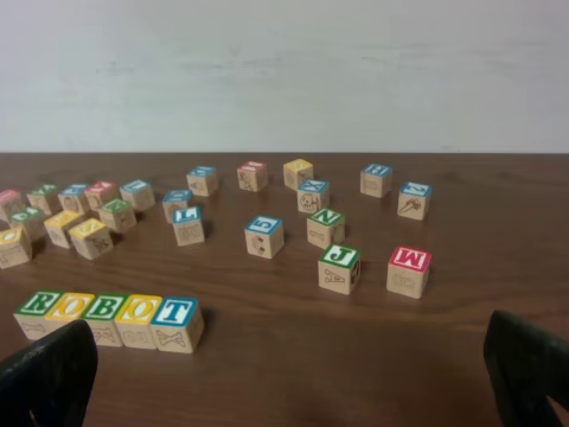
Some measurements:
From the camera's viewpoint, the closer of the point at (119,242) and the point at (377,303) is the point at (377,303).
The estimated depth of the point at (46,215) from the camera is 511 mm.
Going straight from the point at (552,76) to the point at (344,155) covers 304 mm.
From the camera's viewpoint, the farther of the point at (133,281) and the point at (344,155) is the point at (344,155).
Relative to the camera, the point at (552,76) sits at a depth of 527 mm.
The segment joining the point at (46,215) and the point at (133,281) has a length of 221 mm.
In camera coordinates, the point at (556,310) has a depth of 314 mm.
